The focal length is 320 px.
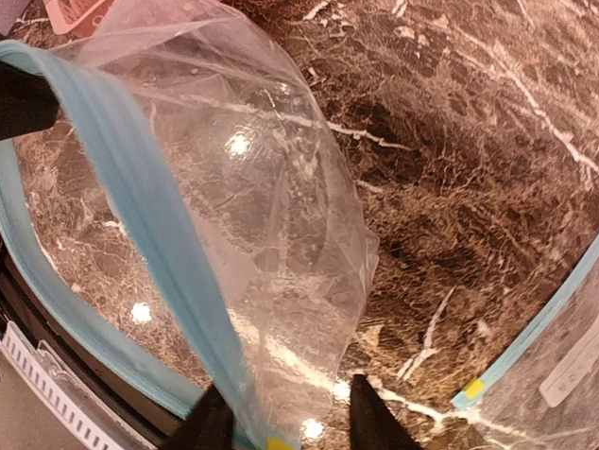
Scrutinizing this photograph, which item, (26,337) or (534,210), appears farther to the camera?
(26,337)

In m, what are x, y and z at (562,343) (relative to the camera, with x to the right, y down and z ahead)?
(0.203, 0.090, 0.181)

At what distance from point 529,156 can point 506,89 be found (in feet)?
0.180

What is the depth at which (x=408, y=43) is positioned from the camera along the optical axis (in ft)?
0.692

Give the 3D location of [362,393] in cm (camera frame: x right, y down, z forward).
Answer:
(1.9, 5.0, 8.6)

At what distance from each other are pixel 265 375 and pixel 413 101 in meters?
0.211

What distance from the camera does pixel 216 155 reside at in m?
0.205

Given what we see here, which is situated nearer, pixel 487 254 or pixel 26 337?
pixel 487 254

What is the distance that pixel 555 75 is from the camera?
0.197m

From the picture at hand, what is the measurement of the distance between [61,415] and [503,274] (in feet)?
1.310

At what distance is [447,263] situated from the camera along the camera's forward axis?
198 mm

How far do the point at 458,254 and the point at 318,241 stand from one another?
94mm

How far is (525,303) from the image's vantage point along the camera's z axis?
7.44 inches

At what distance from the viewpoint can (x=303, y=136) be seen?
0.680ft

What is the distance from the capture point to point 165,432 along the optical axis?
0.207m

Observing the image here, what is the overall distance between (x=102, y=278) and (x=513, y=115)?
13.47 inches

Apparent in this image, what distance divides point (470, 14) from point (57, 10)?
1.082 ft

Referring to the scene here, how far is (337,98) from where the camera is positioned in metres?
0.213

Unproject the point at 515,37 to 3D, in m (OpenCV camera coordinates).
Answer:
(0.186, -0.160, 0.202)

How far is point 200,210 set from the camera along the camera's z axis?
0.202m
